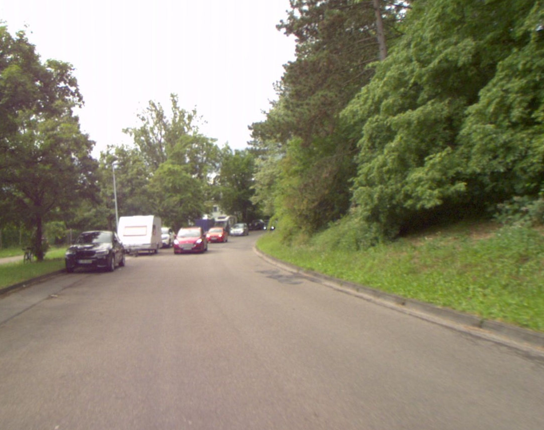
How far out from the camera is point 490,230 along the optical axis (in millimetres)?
13878

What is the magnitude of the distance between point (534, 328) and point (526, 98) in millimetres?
5797

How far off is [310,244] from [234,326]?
1350cm

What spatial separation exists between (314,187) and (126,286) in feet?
30.9

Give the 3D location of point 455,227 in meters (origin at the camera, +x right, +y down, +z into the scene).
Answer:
(4.93, 0.42, 15.51)

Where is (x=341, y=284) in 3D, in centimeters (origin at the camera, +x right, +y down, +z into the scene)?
(157, 187, 1307)

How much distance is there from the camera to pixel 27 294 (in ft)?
36.5

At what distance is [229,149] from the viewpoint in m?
71.5

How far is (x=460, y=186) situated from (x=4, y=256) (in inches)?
1076

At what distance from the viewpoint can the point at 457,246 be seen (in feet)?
43.6

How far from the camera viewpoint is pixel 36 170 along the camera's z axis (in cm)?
1515

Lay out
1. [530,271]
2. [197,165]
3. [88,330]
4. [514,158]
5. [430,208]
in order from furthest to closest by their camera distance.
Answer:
[197,165], [430,208], [514,158], [530,271], [88,330]

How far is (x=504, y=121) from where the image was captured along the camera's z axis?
12.1 meters

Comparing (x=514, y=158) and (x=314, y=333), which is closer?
(x=314, y=333)

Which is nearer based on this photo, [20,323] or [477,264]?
[20,323]

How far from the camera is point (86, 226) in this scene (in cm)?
4941

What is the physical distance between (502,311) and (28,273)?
1356 cm

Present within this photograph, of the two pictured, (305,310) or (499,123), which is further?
(499,123)

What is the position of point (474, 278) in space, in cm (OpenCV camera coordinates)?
(367, 127, 1040)

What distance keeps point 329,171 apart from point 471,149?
24.8ft

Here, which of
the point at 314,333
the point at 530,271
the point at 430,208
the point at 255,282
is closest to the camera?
the point at 314,333

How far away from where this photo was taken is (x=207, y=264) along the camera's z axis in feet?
81.4

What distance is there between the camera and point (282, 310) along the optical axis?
10.7m
